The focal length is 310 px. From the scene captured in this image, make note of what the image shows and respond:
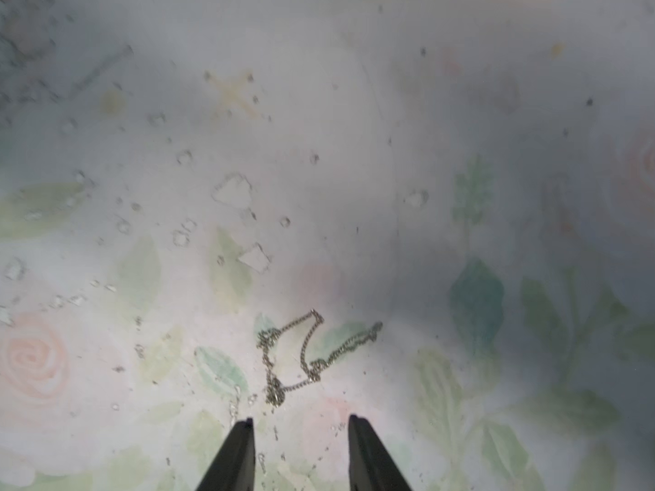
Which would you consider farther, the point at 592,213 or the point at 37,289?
the point at 592,213

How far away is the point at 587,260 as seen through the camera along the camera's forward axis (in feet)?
0.631

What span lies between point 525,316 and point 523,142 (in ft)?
0.300

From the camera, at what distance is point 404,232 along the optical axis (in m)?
0.179

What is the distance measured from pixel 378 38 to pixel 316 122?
55mm

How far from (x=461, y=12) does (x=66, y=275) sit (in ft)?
0.848

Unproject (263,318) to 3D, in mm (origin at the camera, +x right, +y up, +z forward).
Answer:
(-37, -39, 169)

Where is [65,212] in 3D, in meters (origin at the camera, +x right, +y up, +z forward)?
(-0.145, 0.017, 0.155)

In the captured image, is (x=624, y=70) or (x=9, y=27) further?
(x=624, y=70)

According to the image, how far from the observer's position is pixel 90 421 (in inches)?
6.15

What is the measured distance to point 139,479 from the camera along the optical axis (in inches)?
6.28

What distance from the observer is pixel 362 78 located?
6.97 inches

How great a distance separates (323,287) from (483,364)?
0.100 metres

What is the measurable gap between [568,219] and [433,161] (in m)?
0.083

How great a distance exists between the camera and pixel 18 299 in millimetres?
152

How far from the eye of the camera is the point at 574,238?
191 mm

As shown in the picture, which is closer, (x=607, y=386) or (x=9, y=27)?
(x=9, y=27)

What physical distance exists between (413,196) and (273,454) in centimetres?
15.8

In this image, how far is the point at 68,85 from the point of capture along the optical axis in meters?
0.156

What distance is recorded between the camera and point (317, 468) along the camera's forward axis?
0.172 metres

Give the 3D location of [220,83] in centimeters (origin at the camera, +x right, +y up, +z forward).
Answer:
(-6.0, 8.3, 16.7)
